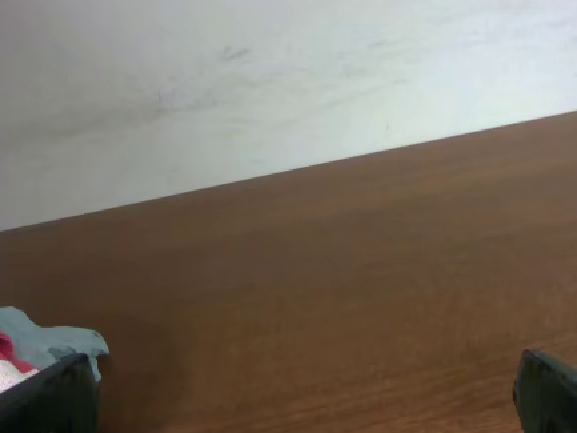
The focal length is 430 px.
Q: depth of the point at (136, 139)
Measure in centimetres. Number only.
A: 60.5
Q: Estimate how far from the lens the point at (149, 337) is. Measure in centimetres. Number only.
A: 37.5
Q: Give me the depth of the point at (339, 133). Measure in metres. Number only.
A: 0.607
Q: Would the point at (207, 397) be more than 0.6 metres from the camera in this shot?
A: no
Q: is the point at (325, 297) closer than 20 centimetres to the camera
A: no
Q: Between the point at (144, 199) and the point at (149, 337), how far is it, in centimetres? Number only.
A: 31.6
